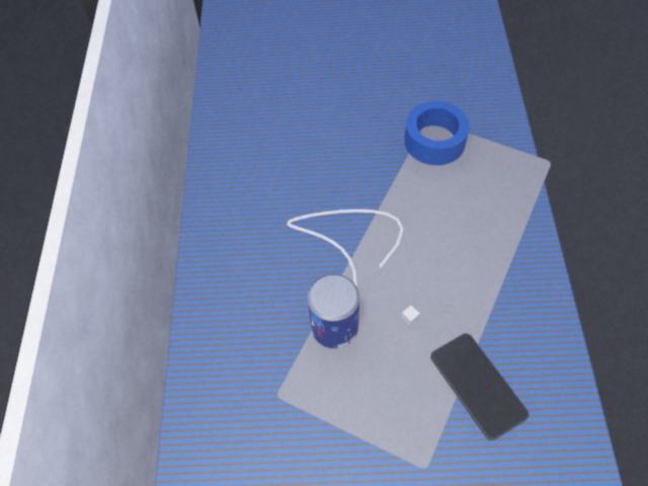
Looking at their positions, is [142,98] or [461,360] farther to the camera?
[142,98]

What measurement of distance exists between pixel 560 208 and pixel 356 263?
54.01 inches

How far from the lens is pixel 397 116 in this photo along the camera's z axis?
1245mm

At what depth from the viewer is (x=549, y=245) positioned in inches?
42.81

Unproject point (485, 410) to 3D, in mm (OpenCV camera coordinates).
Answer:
(231, 240, 938)

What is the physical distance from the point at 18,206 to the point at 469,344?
1.857 metres

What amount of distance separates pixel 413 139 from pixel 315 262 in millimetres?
285

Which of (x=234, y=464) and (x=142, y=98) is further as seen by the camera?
(x=142, y=98)

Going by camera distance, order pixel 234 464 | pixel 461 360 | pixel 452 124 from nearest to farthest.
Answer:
pixel 234 464
pixel 461 360
pixel 452 124

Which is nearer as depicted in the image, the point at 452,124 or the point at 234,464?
the point at 234,464

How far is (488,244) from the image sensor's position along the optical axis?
3.582 ft

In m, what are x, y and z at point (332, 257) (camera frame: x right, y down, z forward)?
(0.014, 0.024, 1.088)

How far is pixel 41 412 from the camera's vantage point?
0.772 metres

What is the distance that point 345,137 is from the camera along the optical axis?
1.223m

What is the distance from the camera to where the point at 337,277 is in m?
0.943

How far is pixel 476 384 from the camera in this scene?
0.959 m

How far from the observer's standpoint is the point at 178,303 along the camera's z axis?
105.3cm

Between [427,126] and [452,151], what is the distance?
99mm

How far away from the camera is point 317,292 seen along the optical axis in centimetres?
93.2

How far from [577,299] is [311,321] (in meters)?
1.347

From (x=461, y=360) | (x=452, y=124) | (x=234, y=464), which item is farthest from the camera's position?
(x=452, y=124)

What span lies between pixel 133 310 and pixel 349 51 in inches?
26.39

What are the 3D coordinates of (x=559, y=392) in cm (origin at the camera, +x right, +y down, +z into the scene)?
(34.4, 21.8, 95.7)
